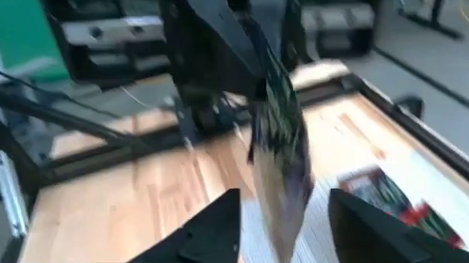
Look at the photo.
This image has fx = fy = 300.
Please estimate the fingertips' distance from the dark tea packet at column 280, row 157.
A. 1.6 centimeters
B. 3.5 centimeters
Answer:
A
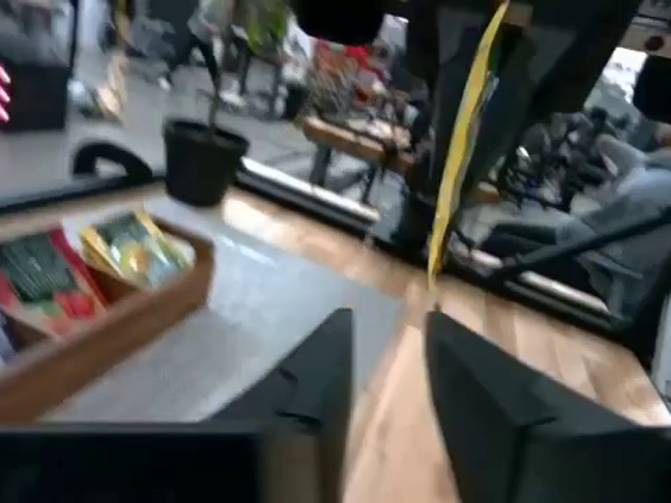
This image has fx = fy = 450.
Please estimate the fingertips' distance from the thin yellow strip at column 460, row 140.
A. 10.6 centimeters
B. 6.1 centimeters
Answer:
B
